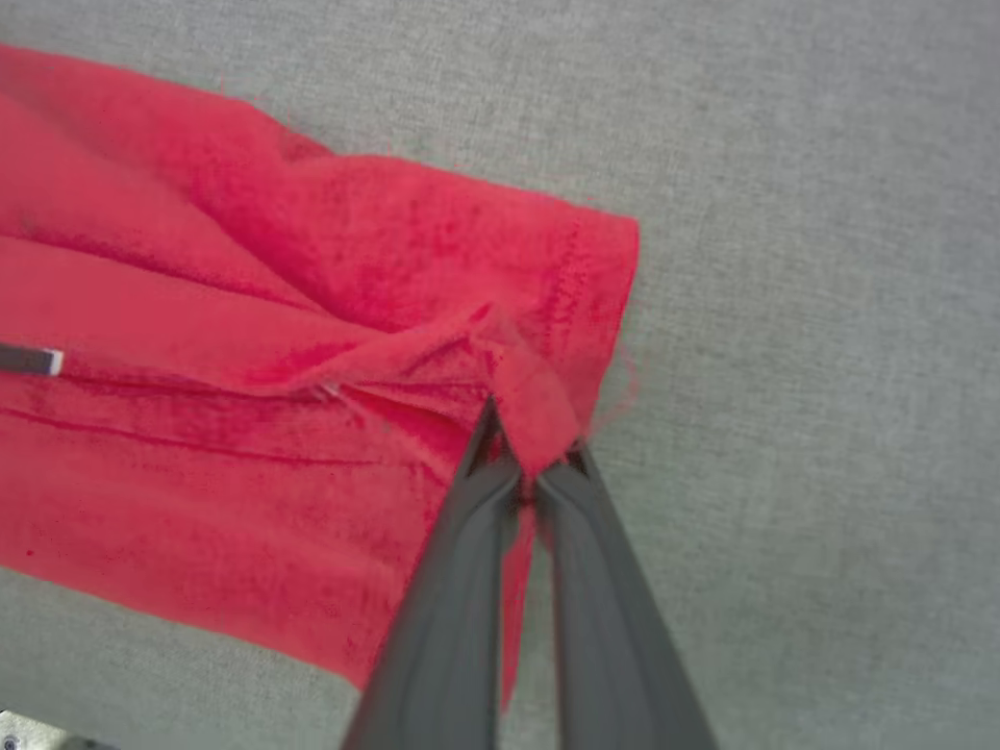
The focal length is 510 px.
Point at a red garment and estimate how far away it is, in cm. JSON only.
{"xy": [277, 300], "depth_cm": 13.4}
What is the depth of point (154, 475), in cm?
13.7
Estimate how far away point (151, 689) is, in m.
0.144
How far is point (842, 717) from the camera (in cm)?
13.9
